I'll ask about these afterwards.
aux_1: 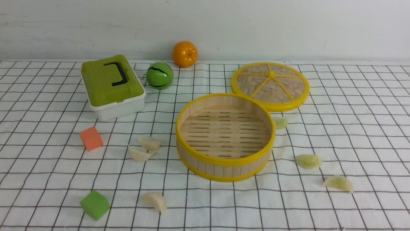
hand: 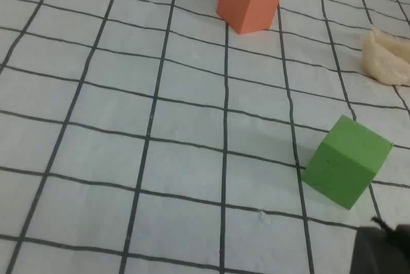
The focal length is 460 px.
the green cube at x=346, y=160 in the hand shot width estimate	35 millimetres
